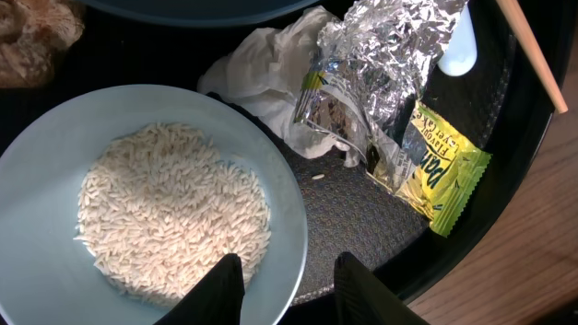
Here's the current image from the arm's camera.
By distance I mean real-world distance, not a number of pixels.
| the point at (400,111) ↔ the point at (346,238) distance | 7.8 cm |
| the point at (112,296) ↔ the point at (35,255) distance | 4.1 cm |
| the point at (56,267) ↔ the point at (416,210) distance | 18.6 cm |
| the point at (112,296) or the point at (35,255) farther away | the point at (112,296) |
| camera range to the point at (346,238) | 17.5 cm |
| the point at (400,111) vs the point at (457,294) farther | the point at (457,294) |
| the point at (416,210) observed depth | 17.8 cm |
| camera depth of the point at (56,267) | 13.2 cm |
